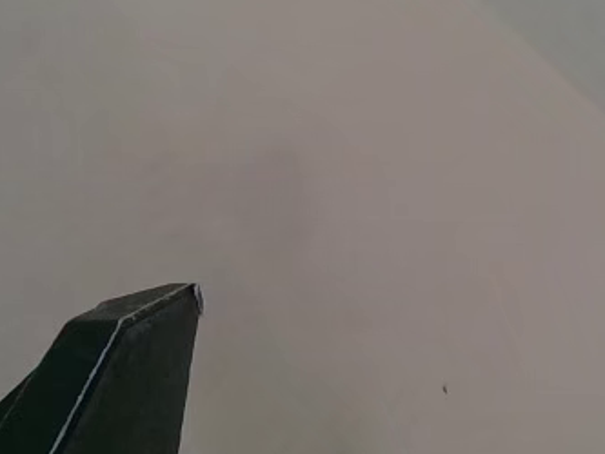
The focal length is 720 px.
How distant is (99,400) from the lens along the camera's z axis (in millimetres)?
69

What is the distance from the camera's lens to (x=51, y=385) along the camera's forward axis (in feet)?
0.228

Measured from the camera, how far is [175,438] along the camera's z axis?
9.6 cm

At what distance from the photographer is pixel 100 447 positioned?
69 mm
